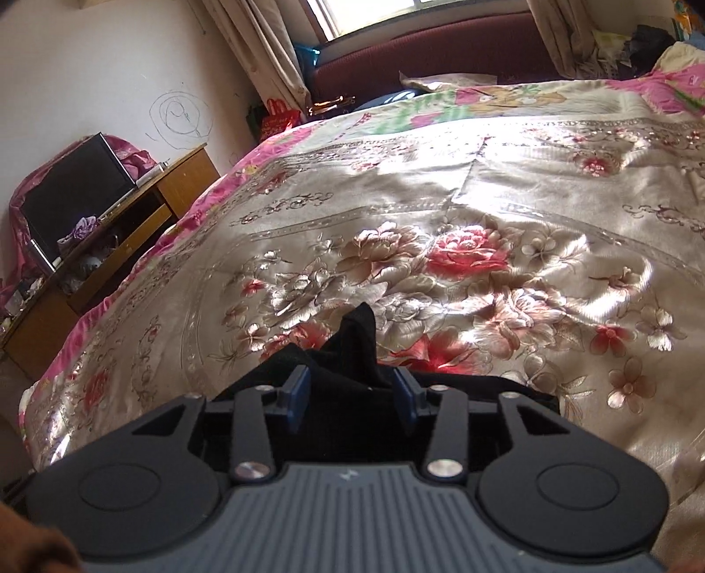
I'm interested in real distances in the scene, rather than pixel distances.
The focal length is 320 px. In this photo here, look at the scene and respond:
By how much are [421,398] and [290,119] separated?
2.306m

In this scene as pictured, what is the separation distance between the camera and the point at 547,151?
1.376 ft

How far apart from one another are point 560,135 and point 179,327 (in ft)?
2.299

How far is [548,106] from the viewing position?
0.546m

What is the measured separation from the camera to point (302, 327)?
33.0 cm

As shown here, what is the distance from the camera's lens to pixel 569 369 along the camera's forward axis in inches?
7.55

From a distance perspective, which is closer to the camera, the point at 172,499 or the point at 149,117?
the point at 172,499

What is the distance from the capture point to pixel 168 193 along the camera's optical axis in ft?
4.221

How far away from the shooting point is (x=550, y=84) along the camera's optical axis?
0.668m

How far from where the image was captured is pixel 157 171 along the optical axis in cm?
143.5

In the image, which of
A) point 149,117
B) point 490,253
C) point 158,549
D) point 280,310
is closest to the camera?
point 158,549

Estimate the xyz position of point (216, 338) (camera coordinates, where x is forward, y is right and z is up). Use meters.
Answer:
(0.370, -0.156, -0.050)

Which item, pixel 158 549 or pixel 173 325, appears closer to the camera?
pixel 158 549

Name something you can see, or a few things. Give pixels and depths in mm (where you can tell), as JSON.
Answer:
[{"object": "black screen", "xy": [75, 190], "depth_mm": 1147}, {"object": "pants", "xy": [359, 335]}]

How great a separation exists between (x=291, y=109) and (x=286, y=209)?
6.058 ft

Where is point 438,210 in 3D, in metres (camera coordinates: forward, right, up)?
(0.401, 0.117, 0.110)

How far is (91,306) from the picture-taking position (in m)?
1.036

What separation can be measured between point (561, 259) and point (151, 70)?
7.770 ft
